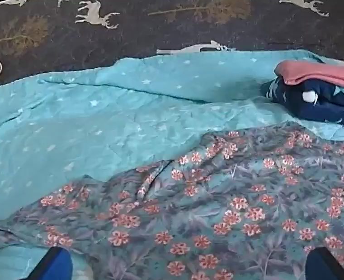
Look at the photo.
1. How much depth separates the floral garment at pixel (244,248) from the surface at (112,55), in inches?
32.6
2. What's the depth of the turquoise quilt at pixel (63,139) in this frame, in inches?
23.1
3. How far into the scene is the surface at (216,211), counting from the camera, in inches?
11.7
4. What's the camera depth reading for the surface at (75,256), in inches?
10.5
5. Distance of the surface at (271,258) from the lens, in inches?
9.2
